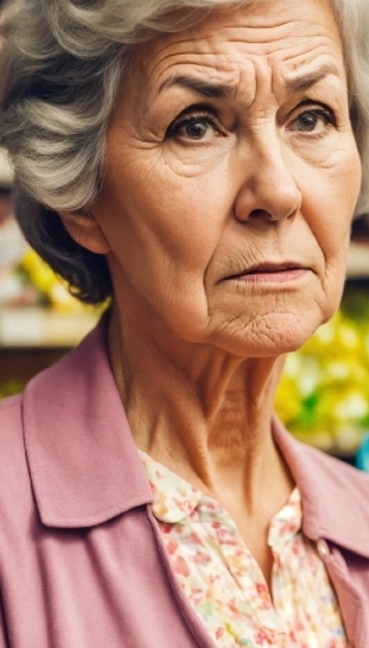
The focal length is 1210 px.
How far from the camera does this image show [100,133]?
4.43ft

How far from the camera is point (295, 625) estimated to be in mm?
1373

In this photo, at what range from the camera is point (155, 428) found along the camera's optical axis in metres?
1.41

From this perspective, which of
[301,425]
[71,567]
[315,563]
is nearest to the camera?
[71,567]

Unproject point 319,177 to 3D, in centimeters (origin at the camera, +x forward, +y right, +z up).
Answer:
(136, 15, 16)

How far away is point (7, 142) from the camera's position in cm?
147

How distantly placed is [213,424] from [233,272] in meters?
0.21

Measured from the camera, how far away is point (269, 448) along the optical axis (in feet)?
5.08

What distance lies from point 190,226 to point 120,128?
0.14m

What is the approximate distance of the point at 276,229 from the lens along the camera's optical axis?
1315mm

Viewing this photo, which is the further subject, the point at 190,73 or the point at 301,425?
the point at 301,425

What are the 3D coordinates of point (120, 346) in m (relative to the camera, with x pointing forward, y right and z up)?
(1.45, -0.08, -0.03)

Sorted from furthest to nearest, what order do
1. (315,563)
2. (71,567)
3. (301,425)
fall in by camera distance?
(301,425) > (315,563) > (71,567)

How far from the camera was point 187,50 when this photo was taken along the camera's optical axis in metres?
1.30

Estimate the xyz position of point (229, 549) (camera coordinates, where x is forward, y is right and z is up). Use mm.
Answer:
(1363, 50, -255)

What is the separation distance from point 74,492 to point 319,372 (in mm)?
1960

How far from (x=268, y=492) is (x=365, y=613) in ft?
0.62

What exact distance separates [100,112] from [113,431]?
35 centimetres

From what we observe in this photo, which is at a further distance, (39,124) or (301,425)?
(301,425)

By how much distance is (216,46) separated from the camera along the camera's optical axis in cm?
130

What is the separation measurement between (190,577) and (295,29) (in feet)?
1.98

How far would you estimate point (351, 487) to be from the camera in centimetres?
163

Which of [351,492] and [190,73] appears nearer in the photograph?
[190,73]
